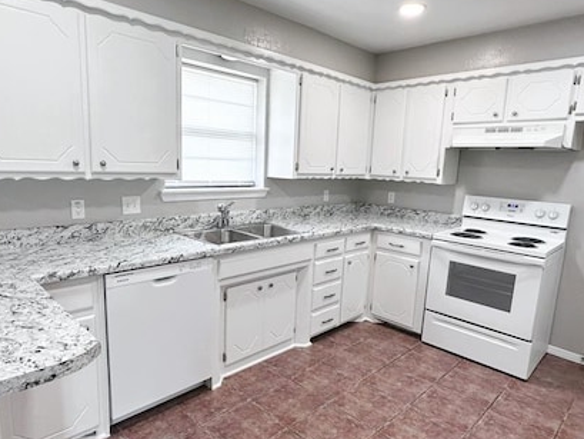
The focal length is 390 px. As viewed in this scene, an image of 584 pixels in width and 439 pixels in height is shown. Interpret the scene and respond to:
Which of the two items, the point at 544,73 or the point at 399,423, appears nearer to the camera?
the point at 399,423

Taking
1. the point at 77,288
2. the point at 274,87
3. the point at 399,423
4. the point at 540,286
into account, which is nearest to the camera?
the point at 77,288

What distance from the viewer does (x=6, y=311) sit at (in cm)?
123

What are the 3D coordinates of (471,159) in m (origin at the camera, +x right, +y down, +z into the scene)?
(1.59, -0.52, 3.46)

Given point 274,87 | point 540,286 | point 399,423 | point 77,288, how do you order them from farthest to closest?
point 274,87 > point 540,286 > point 399,423 > point 77,288

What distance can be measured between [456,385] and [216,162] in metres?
2.37

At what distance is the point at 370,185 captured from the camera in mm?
4213

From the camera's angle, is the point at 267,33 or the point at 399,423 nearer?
the point at 399,423

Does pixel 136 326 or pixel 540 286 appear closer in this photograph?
pixel 136 326

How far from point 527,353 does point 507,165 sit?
1506 millimetres

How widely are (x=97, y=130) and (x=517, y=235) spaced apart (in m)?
3.09

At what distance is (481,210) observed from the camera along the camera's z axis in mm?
3376

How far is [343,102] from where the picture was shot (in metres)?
3.50

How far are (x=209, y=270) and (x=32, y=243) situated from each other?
956 millimetres

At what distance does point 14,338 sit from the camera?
1055mm

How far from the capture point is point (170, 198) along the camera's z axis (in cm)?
265

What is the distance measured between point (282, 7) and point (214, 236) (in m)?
1.77

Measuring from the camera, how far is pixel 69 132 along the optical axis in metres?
1.96

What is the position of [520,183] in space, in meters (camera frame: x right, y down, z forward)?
(1.86, -0.29, 3.19)

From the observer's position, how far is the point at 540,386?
263cm

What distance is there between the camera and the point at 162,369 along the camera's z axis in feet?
7.04

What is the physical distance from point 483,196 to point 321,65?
1.82m

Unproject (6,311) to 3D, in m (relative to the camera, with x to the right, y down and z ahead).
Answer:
(-0.92, 0.30, 1.23)
